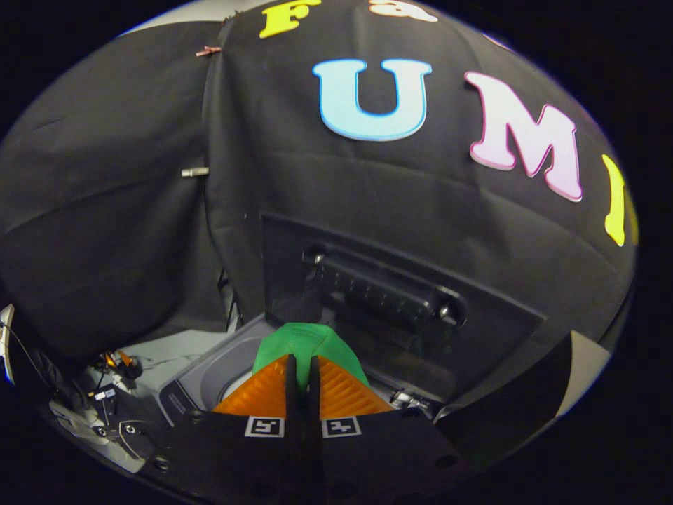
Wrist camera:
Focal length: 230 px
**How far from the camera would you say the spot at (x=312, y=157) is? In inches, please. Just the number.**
23.5

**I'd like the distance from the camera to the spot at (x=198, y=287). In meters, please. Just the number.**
0.920

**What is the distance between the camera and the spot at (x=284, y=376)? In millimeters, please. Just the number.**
104

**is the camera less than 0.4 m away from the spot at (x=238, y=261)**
No.

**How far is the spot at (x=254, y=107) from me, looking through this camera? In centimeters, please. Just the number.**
58.4

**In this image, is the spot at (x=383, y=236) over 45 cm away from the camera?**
Yes.

